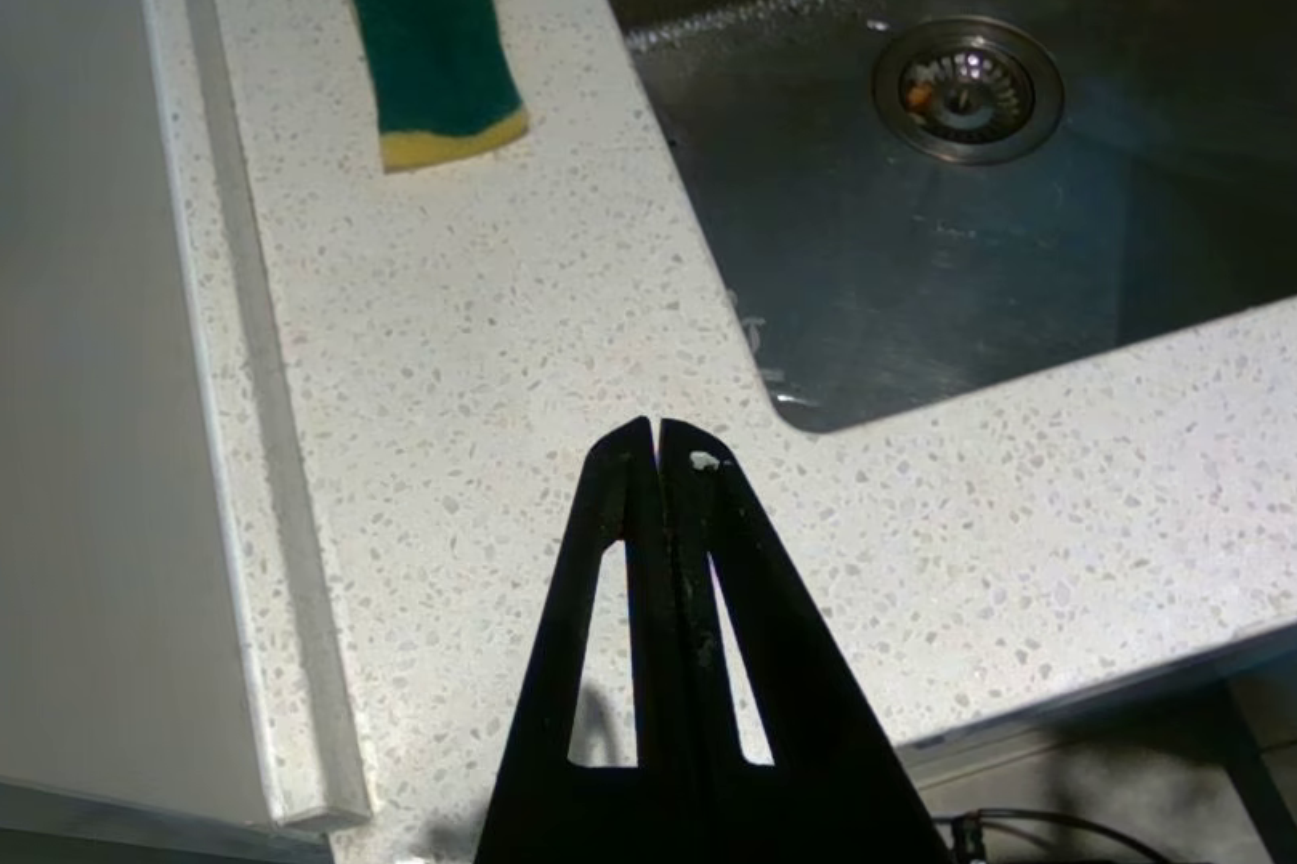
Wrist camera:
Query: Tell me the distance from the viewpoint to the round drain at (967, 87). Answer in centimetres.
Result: around 67.6 centimetres
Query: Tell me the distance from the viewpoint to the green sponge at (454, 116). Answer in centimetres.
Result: around 37.7 centimetres
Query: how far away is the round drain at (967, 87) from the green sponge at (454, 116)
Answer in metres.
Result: around 0.442 metres
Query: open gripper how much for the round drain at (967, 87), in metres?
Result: around 0.120 metres
